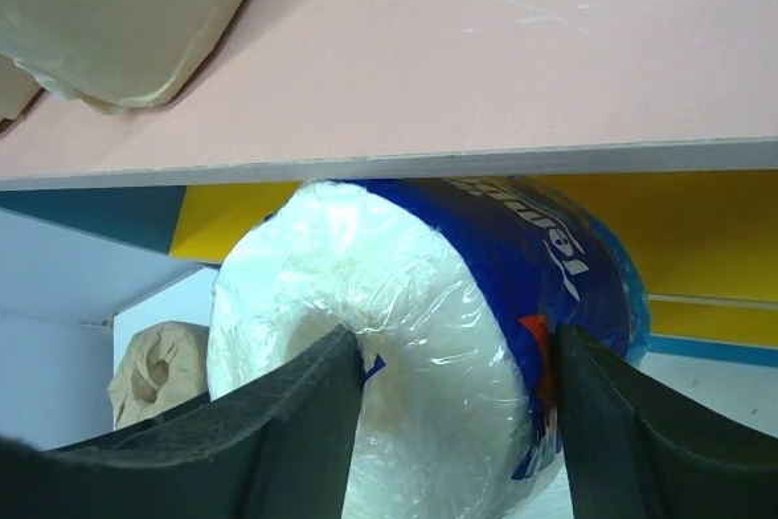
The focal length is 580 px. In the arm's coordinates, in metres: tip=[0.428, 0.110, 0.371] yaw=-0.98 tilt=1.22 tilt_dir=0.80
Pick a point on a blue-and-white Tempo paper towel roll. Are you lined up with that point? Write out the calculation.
Blue-and-white Tempo paper towel roll: at (441, 342)
Where the gripper would land if lowered straight down: (456, 330)
Error right in the picture ~ 0.010 m, ignoring height (the point only appears left of the landing spot because of the viewpoint)
Error up in the picture ~ -0.007 m
Picture right, in the arm's axes = (cos(yaw), sin(yaw)) = (cos(-0.98), sin(-0.98)) = (0.557, -0.830)
Picture up, in the arm's axes = (-sin(yaw), cos(yaw)) = (0.830, 0.557)
Move = error right * picture right + error up * picture up = 0.010 * (0.557, -0.830) + (-0.007) * (0.830, 0.557) = (0.000, -0.012) m
New position = tip + move = (0.428, 0.110) + (0.000, -0.012) = (0.428, 0.098) m
Length of the move = sqrt(0.000**2 + (-0.012)**2) = 0.012 m
Lined up (within 0.02 m)? 0.012 < 0.02, so yes
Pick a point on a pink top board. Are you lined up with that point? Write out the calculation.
Pink top board: at (652, 50)
Where the gripper would land if lowered straight down: (456, 330)
Error right in the picture ~ 0.062 m
Error up in the picture ~ 0.037 m
Picture right, in the arm's axes = (cos(yaw), sin(yaw)) = (cos(-0.98), sin(-0.98)) = (0.557, -0.830)
Picture up, in the arm's axes = (-sin(yaw), cos(yaw)) = (0.830, 0.557)
Move = error right * picture right + error up * picture up = 0.062 * (0.557, -0.830) + 0.037 * (0.830, 0.557) = (0.065, -0.031) m
New position = tip + move = (0.428, 0.110) + (0.065, -0.031) = (0.493, 0.079) m
Length of the move = sqrt(0.065**2 + (-0.031)**2) = 0.072 m
Lined up (within 0.02 m)? 0.072 >= 0.02, so no
